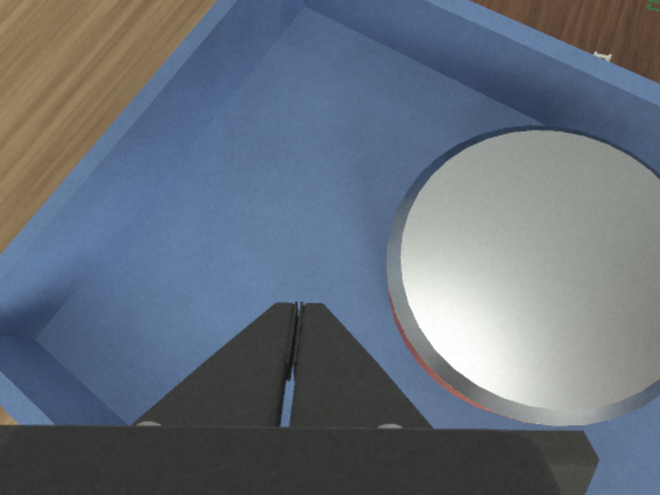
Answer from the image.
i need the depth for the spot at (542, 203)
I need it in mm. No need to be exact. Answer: 129
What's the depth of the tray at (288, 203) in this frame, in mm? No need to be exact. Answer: 178
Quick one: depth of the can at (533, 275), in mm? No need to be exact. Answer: 124
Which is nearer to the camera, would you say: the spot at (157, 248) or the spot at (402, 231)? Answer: spot at (402, 231)
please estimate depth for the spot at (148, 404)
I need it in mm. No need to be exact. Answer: 163
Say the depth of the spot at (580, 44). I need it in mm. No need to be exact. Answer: 183
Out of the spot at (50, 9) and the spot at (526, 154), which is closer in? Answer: spot at (526, 154)
